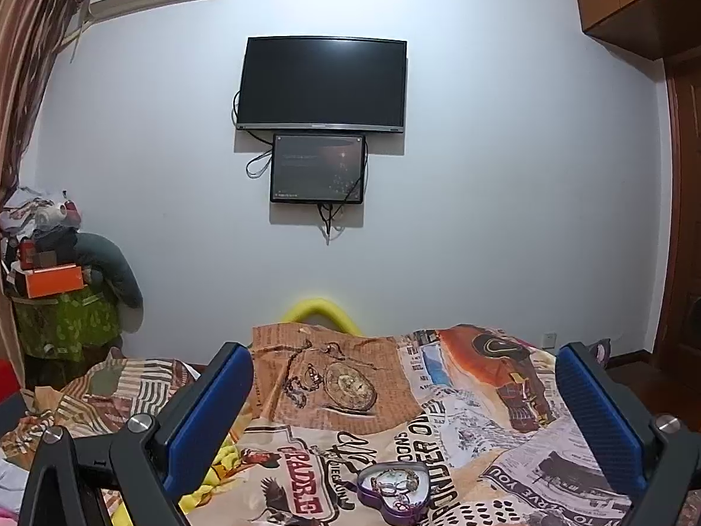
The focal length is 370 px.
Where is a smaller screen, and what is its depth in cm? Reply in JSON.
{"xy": [318, 169], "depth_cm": 146.0}
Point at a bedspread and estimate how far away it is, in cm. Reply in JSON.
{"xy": [344, 459], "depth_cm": 48.8}
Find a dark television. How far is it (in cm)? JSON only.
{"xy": [324, 83], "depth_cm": 142.3}
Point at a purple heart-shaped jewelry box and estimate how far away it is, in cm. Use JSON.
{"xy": [398, 492], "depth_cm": 39.2}
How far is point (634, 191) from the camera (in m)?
1.87
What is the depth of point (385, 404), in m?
0.75
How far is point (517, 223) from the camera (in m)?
1.73
